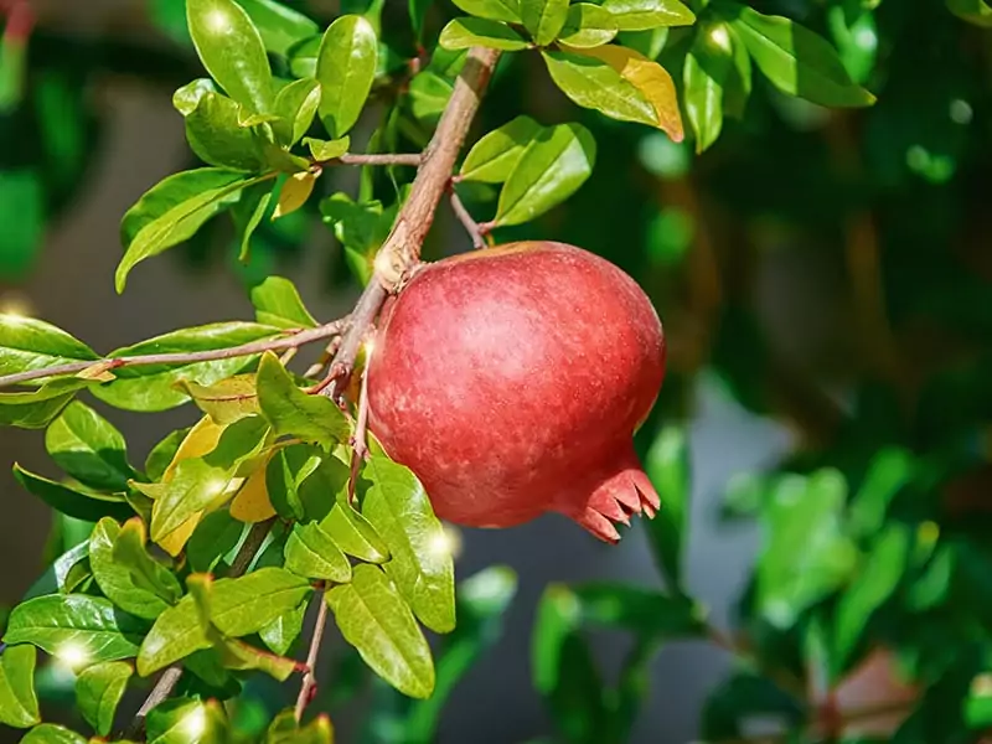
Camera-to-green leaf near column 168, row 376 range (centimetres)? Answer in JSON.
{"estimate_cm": 57.9}
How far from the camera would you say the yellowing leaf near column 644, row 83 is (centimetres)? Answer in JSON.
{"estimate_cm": 57.8}
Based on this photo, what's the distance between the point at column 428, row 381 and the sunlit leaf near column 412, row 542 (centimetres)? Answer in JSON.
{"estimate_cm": 4.3}
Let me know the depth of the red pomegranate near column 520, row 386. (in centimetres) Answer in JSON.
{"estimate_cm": 51.8}
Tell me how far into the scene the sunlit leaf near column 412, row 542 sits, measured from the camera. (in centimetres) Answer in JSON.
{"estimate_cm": 52.2}
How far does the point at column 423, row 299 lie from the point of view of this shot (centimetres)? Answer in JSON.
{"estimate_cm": 53.3}
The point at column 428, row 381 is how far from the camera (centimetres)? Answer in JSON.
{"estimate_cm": 52.3}
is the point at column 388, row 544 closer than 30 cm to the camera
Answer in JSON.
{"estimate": false}
